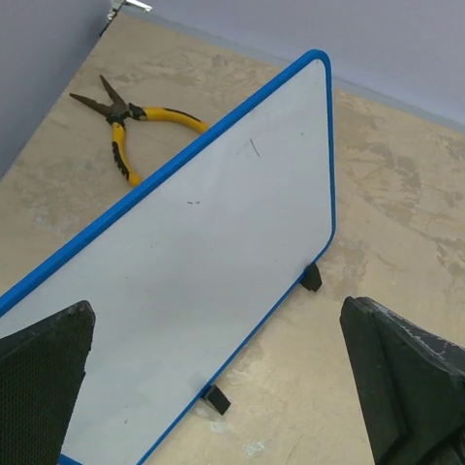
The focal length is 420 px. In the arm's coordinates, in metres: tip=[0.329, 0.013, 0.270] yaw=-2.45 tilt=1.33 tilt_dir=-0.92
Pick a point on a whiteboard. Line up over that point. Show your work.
Whiteboard: pixel (188, 261)
Going straight down, the gripper lands at: (193, 389)
Gap right in the image ≈ -0.012 m
Gap up in the image ≈ 0.061 m
Image right, in the arm's axes = (cos(yaw), sin(yaw)) = (cos(-2.45), sin(-2.45)) = (-0.770, -0.638)
Image up, in the arm's axes = (-sin(yaw), cos(yaw)) = (0.638, -0.770)
Move = gap right × image right + gap up × image up = -0.012 × (-0.770, -0.638) + 0.061 × (0.638, -0.770) = (0.048, -0.039) m
New position = tip + move = (0.329, 0.013) + (0.048, -0.039) = (0.377, -0.026) m
Distance to move = √(0.048² + (-0.039)²) = 0.062 m
Lined up before moving (within 0.02 m)? 0.062 ≥ 0.02, so no
